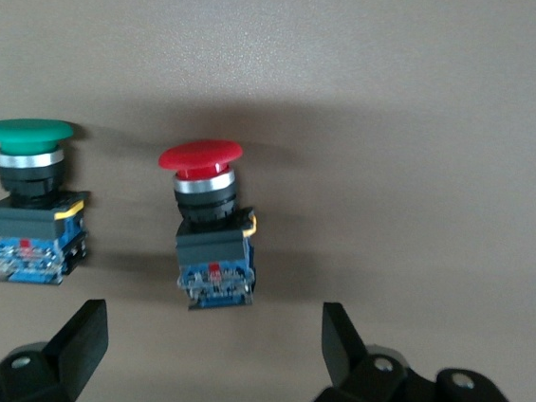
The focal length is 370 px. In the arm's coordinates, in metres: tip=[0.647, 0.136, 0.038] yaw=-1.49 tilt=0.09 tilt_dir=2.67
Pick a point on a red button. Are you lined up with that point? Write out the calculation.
Red button: pixel (210, 224)
Spot straight below the gripper: (221, 295)
Error right in the picture ≈ -0.004 m
Error up in the picture ≈ 0.035 m
Picture right, in the arm's axes = (cos(yaw), sin(yaw)) = (cos(-1.49), sin(-1.49)) = (0.081, -0.997)
Picture up, in the arm's axes = (-sin(yaw), cos(yaw)) = (0.997, 0.081)
Move = error right × picture right + error up × picture up = -0.004 × (0.081, -0.997) + 0.035 × (0.997, 0.081) = (0.035, 0.007) m
New position = tip + move = (0.647, 0.136) + (0.035, 0.007) = (0.682, 0.143) m
Distance to move = √(0.035² + 0.007²) = 0.036 m
Lined up (within 0.02 m)? 0.036 ≥ 0.02, so no
